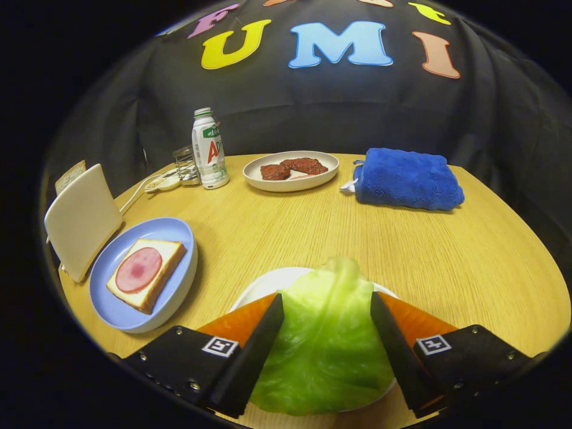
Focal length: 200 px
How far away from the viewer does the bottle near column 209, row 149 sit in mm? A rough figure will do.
369
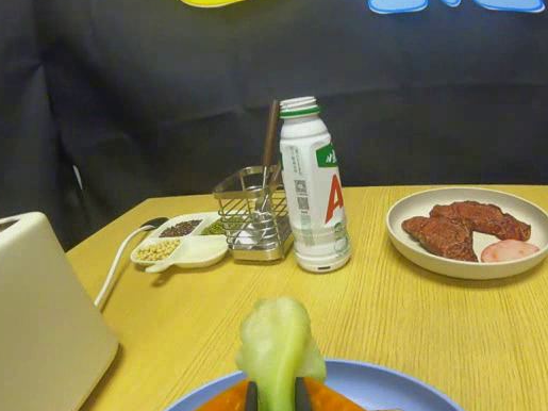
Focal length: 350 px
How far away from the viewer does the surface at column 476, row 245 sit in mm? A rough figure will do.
342
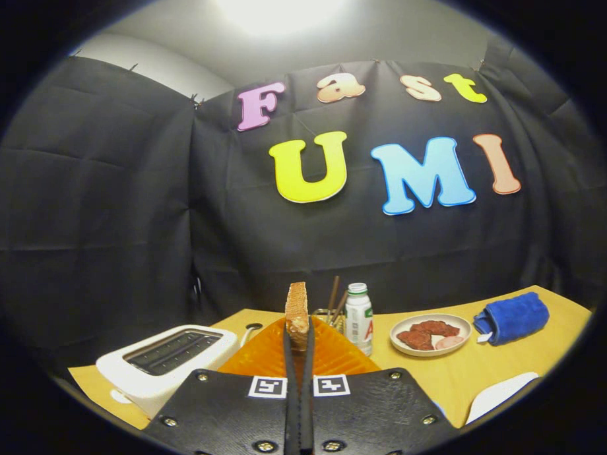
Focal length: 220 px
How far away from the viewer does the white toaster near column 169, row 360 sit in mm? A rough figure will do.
165
